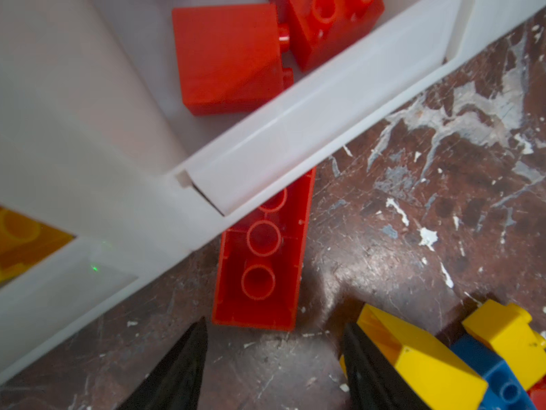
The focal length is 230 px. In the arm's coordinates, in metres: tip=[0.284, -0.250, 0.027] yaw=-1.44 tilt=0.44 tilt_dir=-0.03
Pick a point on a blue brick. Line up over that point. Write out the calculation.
Blue brick: pixel (506, 396)
Where the gripper would land: (272, 313)
Gap right in the picture ≈ 0.103 m
Gap up in the picture ≈ -0.031 m
Picture right, in the arm's axes = (cos(yaw), sin(yaw)) = (cos(-1.44), sin(-1.44)) = (0.130, -0.991)
Picture up, in the arm's axes = (-sin(yaw), cos(yaw)) = (0.991, 0.130)
Move = gap right × picture right + gap up × picture up = 0.103 × (0.130, -0.991) + (-0.031) × (0.991, 0.130) = (-0.017, -0.106) m
Target = tip + move = (0.284, -0.250) + (-0.017, -0.106) = (0.267, -0.356) m
Length of the move = √((-0.017)² + (-0.106)²) = 0.107 m
Lined up already (within 0.02 m)? 0.107 ≥ 0.02, so no
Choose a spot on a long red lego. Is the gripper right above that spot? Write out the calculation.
Long red lego: pixel (263, 244)
Where the gripper would land: (272, 313)
Gap right in the picture ≈ -0.004 m
Gap up in the picture ≈ 0.036 m
Picture right, in the arm's axes = (cos(yaw), sin(yaw)) = (cos(-1.44), sin(-1.44)) = (0.130, -0.991)
Picture up, in the arm's axes = (-sin(yaw), cos(yaw)) = (0.991, 0.130)
Move = gap right × picture right + gap up × picture up = -0.004 × (0.130, -0.991) + 0.036 × (0.991, 0.130) = (0.035, 0.009) m
Target = tip + move = (0.284, -0.250) + (0.035, 0.009) = (0.319, -0.241) m
Length of the move = √(0.035² + 0.009²) = 0.036 m
Lined up (within 0.02 m)? 0.036 ≥ 0.02, so no
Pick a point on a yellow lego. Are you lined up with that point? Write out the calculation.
Yellow lego: pixel (498, 325)
Where the gripper would land: (272, 313)
Gap right in the picture ≈ 0.105 m
Gap up in the picture ≈ -0.004 m
Picture right, in the arm's axes = (cos(yaw), sin(yaw)) = (cos(-1.44), sin(-1.44)) = (0.130, -0.991)
Picture up, in the arm's axes = (-sin(yaw), cos(yaw)) = (0.991, 0.130)
Move = gap right × picture right + gap up × picture up = 0.105 × (0.130, -0.991) + (-0.004) × (0.991, 0.130) = (0.010, -0.105) m
Target = tip + move = (0.284, -0.250) + (0.010, -0.105) = (0.294, -0.355) m
Length of the move = √(0.010² + (-0.105)²) = 0.105 m
Lined up (within 0.02 m)? 0.105 ≥ 0.02, so no
